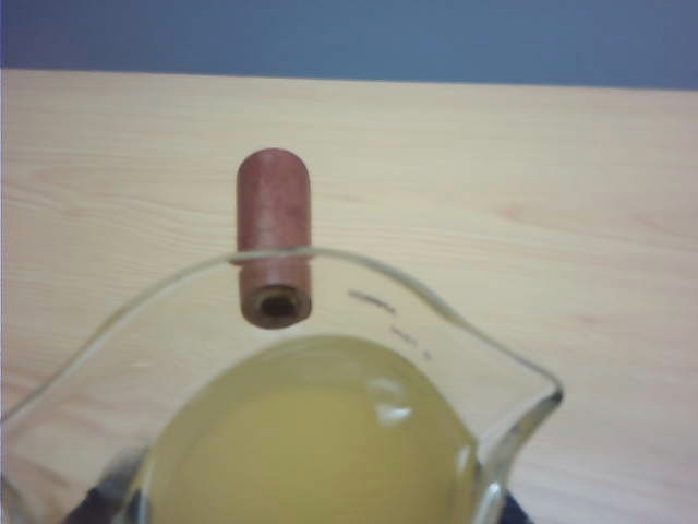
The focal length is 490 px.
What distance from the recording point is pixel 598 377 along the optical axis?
7.56 inches

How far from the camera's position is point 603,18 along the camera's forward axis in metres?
0.377

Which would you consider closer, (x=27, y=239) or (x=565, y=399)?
(x=565, y=399)

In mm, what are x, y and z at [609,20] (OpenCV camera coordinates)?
(193, -182, 378)

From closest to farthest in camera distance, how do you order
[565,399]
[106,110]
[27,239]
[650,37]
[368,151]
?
[565,399], [27,239], [368,151], [650,37], [106,110]

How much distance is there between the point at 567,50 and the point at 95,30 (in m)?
0.431

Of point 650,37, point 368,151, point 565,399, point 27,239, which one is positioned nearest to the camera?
point 565,399

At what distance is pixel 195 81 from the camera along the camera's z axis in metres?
0.463

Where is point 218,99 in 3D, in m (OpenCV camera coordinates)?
(-0.117, -0.137, 0.427)

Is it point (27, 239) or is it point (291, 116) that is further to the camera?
point (291, 116)

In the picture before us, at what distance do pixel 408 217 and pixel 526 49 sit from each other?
22.1cm

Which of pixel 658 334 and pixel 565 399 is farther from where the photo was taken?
pixel 658 334

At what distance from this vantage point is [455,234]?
26.5cm

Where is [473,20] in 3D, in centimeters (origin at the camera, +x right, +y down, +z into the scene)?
(9.5, -19.2, 40.0)

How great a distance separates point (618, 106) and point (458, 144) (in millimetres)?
141

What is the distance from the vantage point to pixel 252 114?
1.313 ft

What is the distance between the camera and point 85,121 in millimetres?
403

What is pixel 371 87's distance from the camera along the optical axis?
0.435 meters

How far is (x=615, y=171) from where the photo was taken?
1.009 feet

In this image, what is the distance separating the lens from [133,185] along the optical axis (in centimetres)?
32.0

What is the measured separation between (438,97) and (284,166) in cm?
32.7

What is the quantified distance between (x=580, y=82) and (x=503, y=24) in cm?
8.0

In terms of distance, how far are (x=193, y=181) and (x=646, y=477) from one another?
282 millimetres
